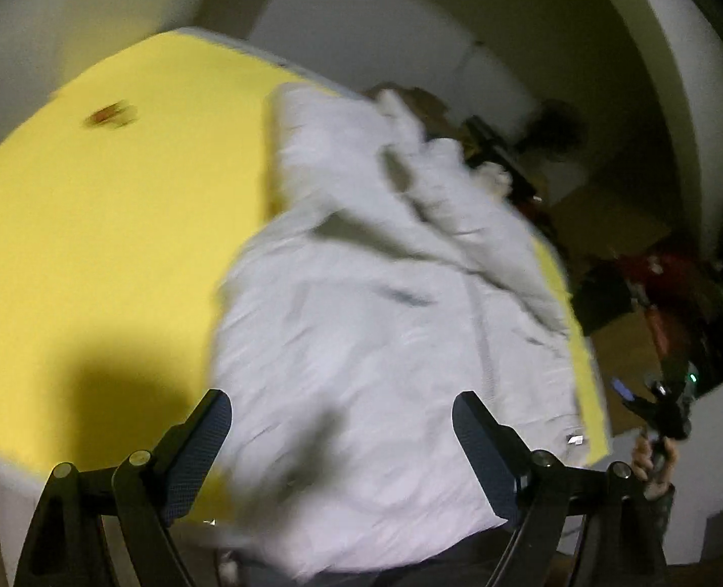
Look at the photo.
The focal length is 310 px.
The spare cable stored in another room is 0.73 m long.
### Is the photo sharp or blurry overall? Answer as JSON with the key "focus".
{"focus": "blurry"}

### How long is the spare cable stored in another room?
The spare cable is 0.73 m long.

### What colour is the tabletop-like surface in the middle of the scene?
Yellow

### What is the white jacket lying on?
A yellow surface

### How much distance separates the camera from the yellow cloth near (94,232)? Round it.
Looking through the camera, the yellow cloth near (94,232) is about 18 cm away.

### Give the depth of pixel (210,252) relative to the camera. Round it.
Relative to the camera, pixel (210,252) sits at a depth of 24 cm.

